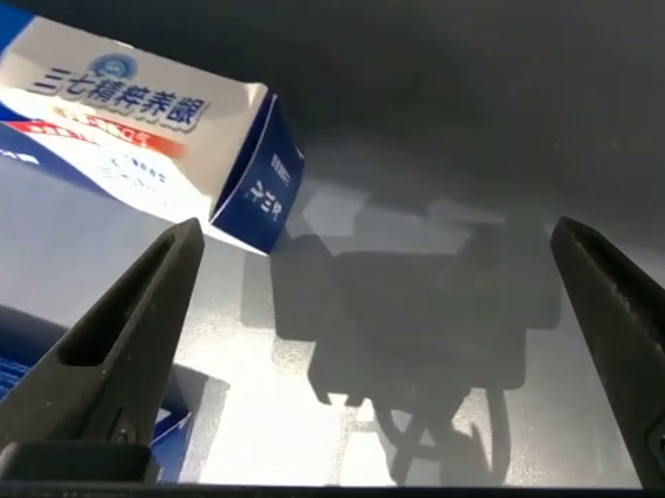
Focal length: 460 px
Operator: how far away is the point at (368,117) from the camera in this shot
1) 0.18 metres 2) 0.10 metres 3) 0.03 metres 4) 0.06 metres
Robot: 1
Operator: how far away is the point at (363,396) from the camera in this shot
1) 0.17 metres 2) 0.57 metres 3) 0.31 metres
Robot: 1
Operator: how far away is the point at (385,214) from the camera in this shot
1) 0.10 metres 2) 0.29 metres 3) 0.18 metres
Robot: 3
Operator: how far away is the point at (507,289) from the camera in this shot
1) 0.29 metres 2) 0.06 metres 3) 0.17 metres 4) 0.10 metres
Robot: 3
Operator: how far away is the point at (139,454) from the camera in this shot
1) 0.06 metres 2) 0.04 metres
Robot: 1
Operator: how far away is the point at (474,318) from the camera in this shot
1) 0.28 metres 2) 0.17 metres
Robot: 2
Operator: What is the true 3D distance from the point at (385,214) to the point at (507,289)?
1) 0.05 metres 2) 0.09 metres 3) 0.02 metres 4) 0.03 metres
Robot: 1
